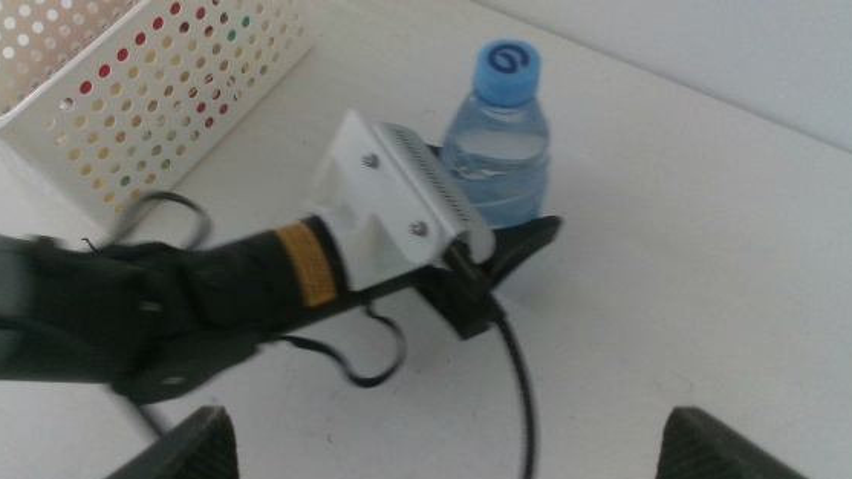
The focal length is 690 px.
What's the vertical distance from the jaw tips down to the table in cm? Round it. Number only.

29

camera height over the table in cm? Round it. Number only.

41

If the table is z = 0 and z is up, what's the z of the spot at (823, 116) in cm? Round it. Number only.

2

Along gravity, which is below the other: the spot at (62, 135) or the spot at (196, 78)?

spot at (196, 78)

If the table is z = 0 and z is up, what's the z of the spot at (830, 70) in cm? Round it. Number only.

6

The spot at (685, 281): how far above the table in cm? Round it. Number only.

0

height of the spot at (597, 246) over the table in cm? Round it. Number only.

0

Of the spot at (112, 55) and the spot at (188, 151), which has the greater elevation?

spot at (112, 55)

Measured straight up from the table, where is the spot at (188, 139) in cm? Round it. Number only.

3

